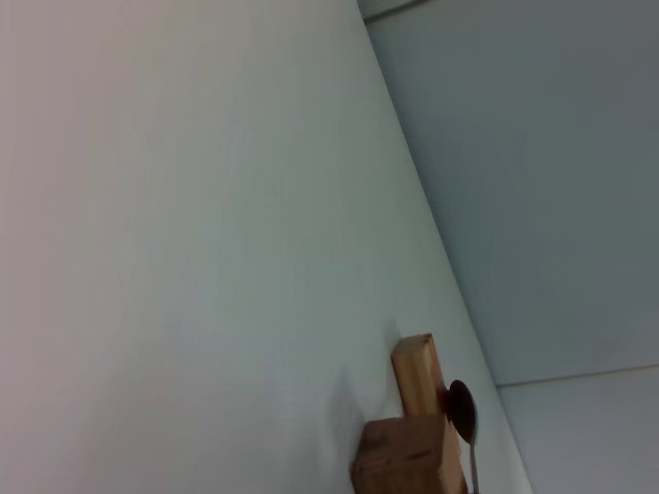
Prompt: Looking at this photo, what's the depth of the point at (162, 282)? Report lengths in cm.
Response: 12.6

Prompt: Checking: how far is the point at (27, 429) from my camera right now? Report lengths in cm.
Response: 8.8

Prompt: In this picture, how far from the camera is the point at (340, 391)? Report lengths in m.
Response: 0.210

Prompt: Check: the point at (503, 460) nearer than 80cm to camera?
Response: yep

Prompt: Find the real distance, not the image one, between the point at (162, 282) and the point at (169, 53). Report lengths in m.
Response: 0.059

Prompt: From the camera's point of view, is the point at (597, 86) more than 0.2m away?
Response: yep

